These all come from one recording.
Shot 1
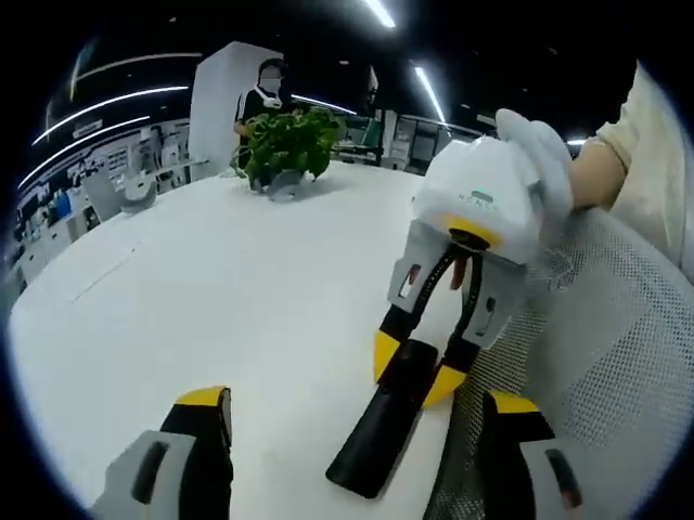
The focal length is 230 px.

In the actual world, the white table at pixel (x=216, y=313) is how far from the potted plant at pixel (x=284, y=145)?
22.3 inches.
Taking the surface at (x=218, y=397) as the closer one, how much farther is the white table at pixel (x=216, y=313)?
5.4 inches.
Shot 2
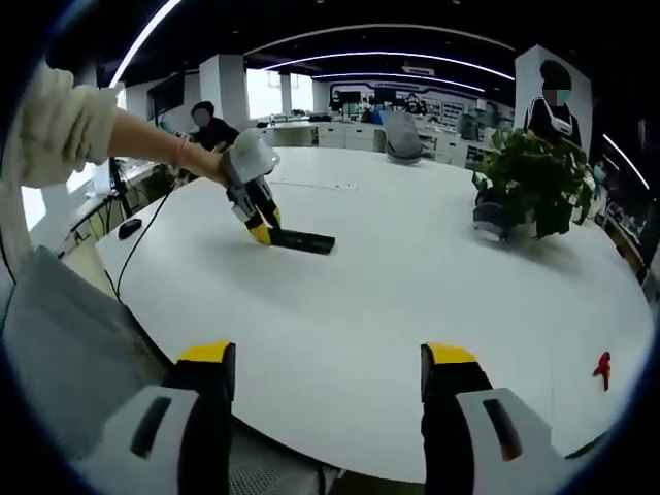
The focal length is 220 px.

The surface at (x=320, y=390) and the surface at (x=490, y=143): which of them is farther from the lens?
The surface at (x=490, y=143).
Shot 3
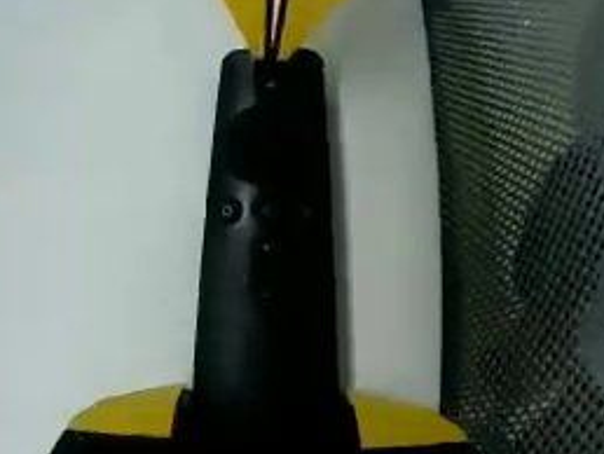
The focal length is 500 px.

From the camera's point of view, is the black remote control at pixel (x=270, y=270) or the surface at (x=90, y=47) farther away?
The surface at (x=90, y=47).
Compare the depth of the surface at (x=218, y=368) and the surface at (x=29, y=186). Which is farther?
The surface at (x=29, y=186).
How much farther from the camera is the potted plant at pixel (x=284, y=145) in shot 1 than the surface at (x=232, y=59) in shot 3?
16.3 inches.
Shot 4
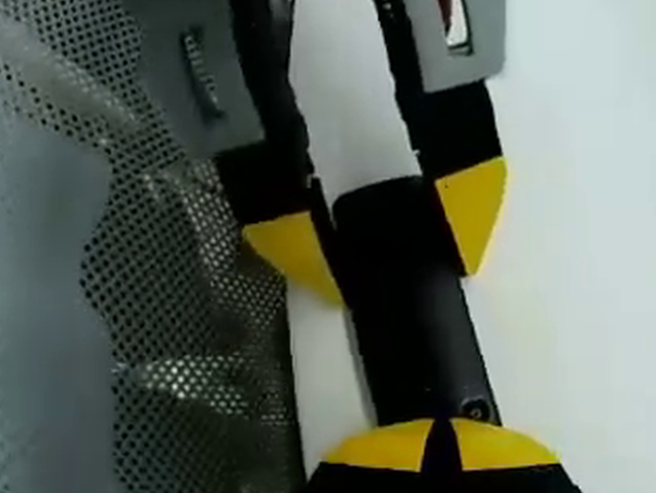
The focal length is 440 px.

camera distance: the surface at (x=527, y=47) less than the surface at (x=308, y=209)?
No.
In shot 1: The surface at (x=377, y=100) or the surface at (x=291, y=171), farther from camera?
The surface at (x=377, y=100).
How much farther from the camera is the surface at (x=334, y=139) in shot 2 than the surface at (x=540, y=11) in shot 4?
92.7 inches.
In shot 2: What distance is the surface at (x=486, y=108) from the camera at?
122.6 inches.
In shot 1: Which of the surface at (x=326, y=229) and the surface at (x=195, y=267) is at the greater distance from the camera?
The surface at (x=326, y=229).
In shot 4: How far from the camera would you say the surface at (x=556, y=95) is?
6.4 inches.
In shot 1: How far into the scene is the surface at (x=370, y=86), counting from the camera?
53.3 inches.
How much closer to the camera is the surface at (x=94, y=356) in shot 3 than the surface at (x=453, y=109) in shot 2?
145.7 inches.
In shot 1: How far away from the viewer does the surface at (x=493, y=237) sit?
3.4 inches.
